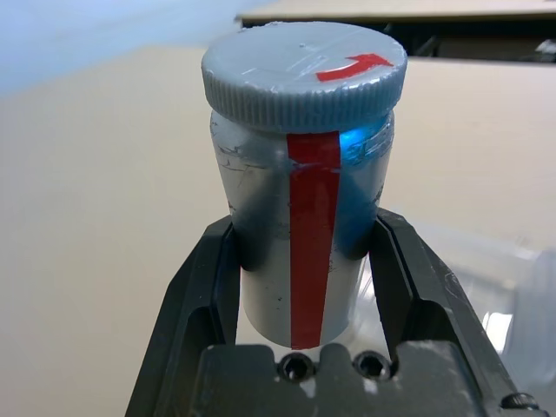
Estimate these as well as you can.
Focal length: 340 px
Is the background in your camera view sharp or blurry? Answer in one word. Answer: Blurry
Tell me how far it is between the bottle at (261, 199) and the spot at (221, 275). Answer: I get 2.3cm.
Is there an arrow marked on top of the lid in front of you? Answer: Yes, there is a red arrow on top of the lid.
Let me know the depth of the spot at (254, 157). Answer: 8.2cm.
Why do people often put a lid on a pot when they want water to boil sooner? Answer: A lid traps heat and steam, so the water heats up faster.
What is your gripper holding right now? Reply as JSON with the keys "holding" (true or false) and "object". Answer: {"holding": true, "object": "silver bottle with a grey cap and a red vertical stripe"}
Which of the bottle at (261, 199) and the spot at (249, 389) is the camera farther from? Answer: Farther: the bottle at (261, 199)
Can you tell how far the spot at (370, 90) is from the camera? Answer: Roughly 7.2cm.
